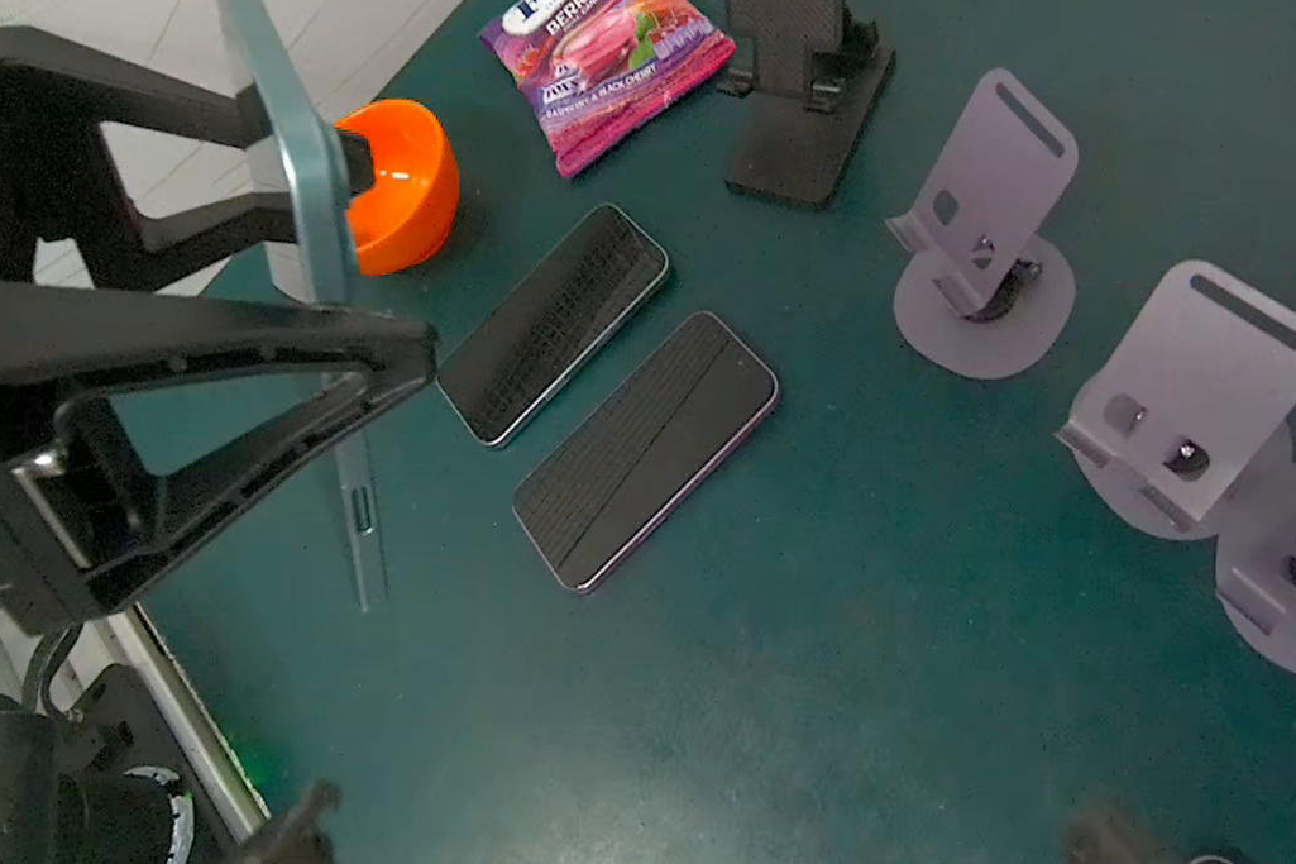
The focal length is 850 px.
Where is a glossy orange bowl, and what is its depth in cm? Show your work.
Location: (405, 172)
Endpoints: (391, 99), (411, 265)
Apparent size = sqrt((411 - 391)^2 + (265 - 99)^2) = 167 px
Real size ≈ 10.7 cm
Depth = focal length * real size / apparent size = 850 * 10.7 / 167 = 54.5 cm
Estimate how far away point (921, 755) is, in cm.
35.9
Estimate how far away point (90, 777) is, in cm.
40.6
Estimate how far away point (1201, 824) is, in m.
0.321
